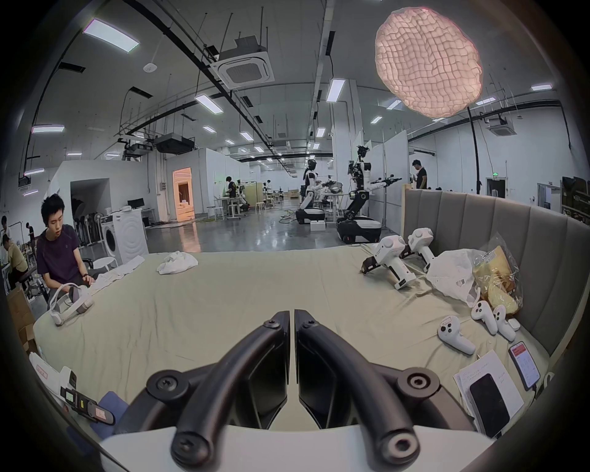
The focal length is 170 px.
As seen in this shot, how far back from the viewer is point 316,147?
673.6 cm

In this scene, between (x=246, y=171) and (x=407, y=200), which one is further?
(x=246, y=171)

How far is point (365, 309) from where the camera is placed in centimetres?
47.7

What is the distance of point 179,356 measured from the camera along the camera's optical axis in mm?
298

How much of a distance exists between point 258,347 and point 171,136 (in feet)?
24.138

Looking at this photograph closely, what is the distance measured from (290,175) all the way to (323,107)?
10.278 ft

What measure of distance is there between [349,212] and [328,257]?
6.350 ft

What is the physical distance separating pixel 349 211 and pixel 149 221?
7531 mm

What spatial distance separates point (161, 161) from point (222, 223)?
177.47 inches

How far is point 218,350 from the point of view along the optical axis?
342mm

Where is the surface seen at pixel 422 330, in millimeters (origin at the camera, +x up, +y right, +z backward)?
(-253, 343, -342)

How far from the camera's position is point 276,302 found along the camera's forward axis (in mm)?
550

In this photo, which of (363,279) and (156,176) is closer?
(363,279)

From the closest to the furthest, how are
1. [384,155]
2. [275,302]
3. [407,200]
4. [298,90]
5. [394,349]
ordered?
[394,349]
[275,302]
[407,200]
[384,155]
[298,90]

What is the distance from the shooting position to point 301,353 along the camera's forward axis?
0.075m

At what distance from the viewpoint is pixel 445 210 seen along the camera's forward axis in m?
0.609

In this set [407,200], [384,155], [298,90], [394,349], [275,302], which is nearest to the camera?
[394,349]

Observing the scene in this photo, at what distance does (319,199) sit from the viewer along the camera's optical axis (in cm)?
422.3

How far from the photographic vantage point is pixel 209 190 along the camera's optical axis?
248.61 inches

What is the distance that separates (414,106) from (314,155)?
6.397 metres

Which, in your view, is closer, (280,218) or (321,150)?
(280,218)

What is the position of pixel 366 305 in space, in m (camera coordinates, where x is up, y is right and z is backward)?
(-0.219, 0.225, -0.499)

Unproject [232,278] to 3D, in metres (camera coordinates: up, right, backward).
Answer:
(-0.184, -0.275, -0.719)
